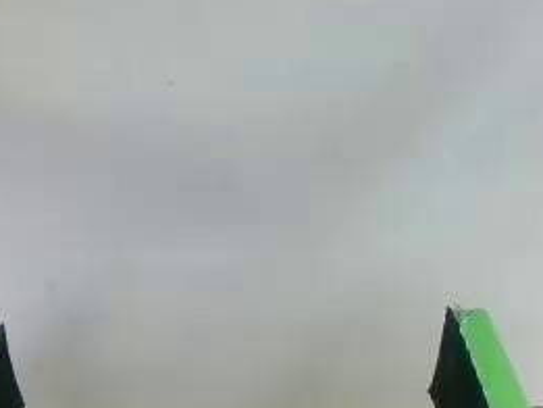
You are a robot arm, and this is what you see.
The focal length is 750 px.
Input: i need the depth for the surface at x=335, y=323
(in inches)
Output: It's about 9.3 inches away.
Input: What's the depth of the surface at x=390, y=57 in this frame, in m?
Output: Roughly 0.234 meters.
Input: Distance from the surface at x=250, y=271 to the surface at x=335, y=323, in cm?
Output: It comes to 3.1 centimeters.
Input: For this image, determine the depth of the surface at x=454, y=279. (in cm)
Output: About 23.4 centimeters from the camera.
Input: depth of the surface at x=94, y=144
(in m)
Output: 0.240 meters from the camera.
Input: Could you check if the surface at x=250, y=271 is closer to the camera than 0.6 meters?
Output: yep
